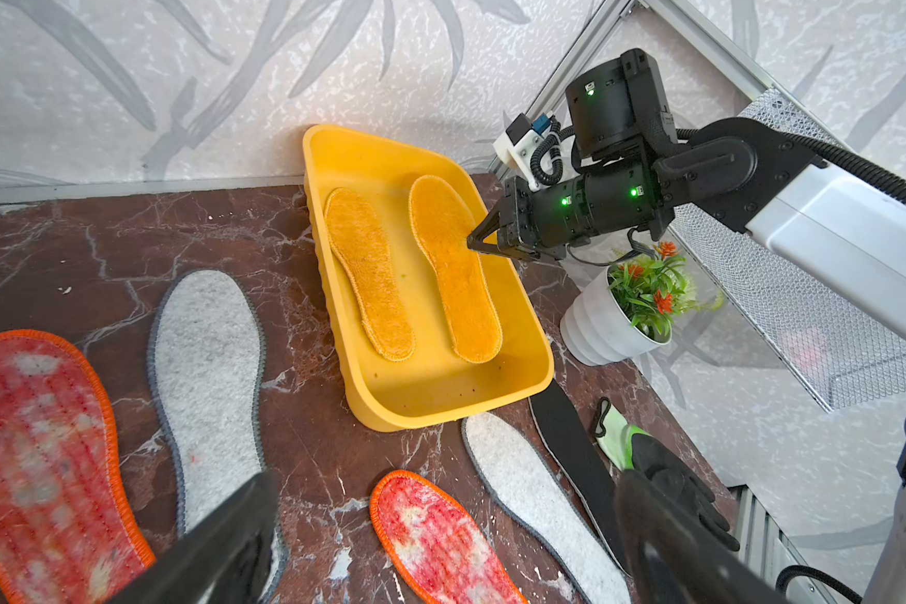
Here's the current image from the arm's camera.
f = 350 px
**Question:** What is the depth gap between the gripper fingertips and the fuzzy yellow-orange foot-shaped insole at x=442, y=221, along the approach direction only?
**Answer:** 392 mm

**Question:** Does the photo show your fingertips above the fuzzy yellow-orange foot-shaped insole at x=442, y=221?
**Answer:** no

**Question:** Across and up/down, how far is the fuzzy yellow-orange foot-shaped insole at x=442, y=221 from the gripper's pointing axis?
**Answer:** left by 9 mm, down by 44 mm

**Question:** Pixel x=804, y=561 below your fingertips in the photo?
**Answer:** yes

